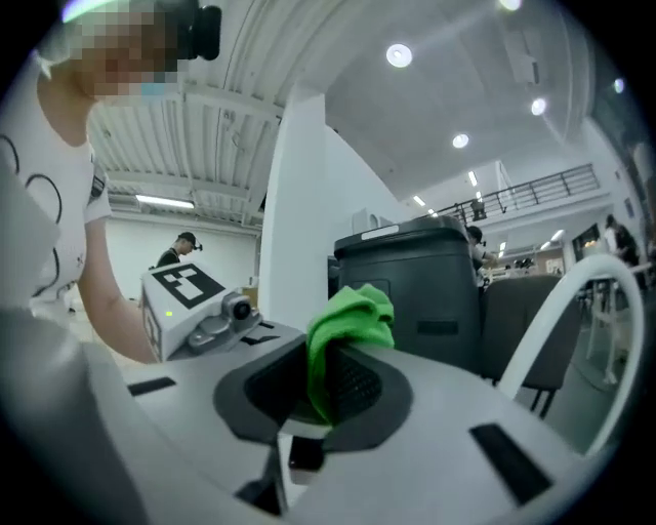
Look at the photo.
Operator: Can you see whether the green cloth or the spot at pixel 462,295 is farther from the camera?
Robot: spot at pixel 462,295
